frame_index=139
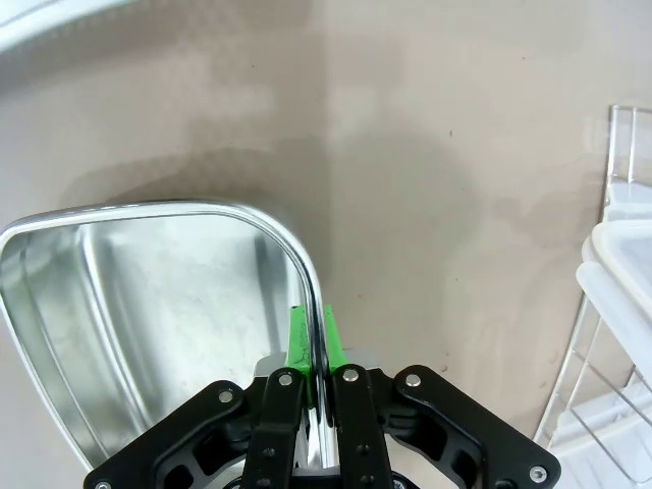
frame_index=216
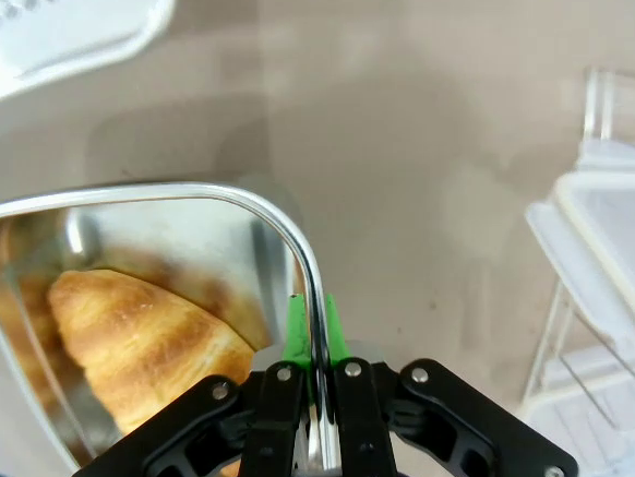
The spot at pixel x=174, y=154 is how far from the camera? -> 198 mm.
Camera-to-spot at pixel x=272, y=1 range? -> 167 mm.
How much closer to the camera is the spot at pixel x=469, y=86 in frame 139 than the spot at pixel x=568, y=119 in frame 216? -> 45 mm.
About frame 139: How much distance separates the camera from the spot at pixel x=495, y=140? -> 150 mm.
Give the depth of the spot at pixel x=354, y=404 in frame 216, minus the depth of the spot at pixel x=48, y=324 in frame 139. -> -70 mm.
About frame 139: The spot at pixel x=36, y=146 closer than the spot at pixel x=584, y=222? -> Yes.
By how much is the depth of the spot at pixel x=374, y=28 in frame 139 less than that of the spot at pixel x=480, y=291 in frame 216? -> 100 mm.
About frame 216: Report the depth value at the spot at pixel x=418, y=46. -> 175 mm.
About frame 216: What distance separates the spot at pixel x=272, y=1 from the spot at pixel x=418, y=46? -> 74 mm.
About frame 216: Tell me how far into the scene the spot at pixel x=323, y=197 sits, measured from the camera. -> 207 mm.
